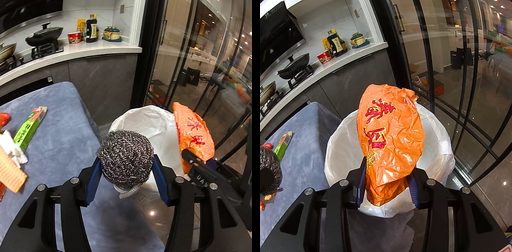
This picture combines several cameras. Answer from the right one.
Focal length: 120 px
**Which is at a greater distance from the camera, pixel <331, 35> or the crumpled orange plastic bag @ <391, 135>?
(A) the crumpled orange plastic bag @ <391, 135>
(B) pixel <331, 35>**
(B) pixel <331, 35>

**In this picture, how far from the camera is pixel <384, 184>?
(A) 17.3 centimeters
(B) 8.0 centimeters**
(B) 8.0 centimeters

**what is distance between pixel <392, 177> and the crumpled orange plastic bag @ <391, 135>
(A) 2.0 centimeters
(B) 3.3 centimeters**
(B) 3.3 centimeters

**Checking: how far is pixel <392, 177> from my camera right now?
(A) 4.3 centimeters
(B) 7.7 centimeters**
(B) 7.7 centimeters

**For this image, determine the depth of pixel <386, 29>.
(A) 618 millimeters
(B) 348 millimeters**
(A) 618 millimeters

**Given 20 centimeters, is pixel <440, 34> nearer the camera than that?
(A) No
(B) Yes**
(A) No

